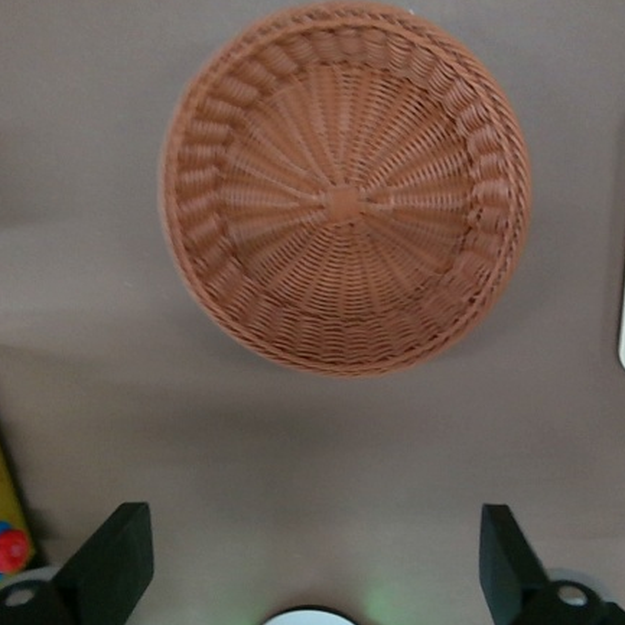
Robot, how far are your fingertips from the round reddish-brown basket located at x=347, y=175? 366 mm
